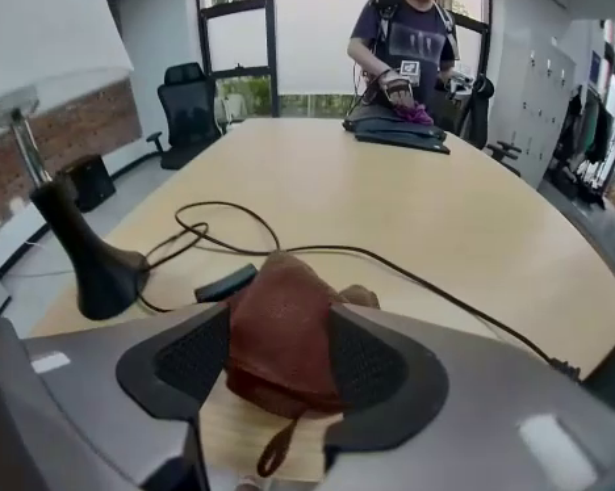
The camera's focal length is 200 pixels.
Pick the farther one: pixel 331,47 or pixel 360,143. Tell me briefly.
pixel 331,47
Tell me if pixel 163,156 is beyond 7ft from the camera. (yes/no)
no
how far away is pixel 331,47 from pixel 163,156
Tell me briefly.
Estimated: 6.9ft.
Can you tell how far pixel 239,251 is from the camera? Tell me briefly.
It's about 0.7ft away.
